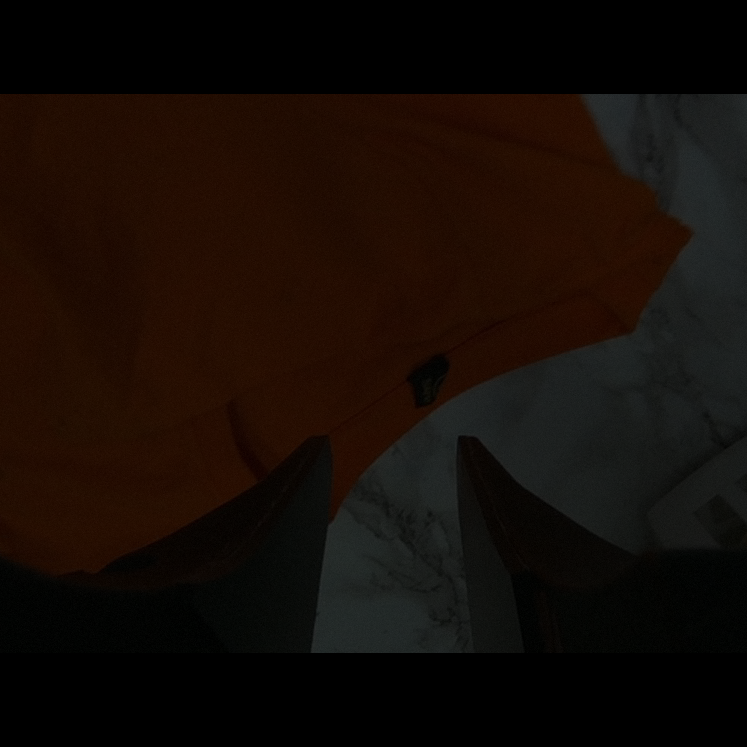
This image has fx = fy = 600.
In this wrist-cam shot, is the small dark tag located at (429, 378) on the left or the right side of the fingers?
Right
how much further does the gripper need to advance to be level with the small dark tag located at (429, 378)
6.3 cm
